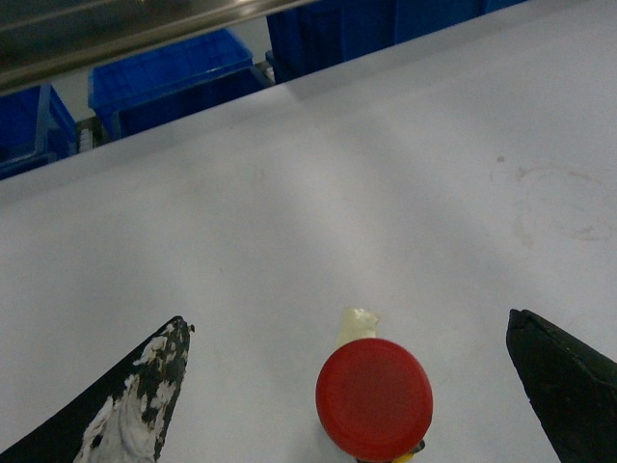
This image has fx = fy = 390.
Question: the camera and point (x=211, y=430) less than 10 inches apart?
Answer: Yes.

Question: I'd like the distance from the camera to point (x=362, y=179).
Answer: 10.9 inches.

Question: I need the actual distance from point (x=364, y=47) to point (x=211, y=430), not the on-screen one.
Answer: 21.8 inches.

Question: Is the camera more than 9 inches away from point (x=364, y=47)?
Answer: Yes.

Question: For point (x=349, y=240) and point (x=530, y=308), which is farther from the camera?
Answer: Point (x=349, y=240).

